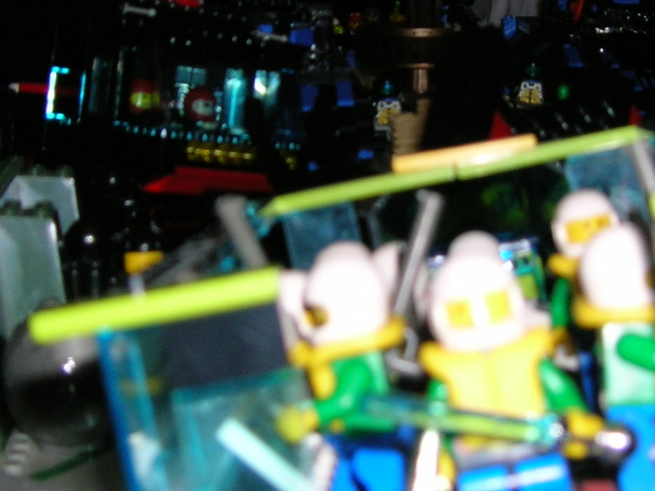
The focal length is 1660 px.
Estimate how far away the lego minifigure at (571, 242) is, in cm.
32.3
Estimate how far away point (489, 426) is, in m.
0.22
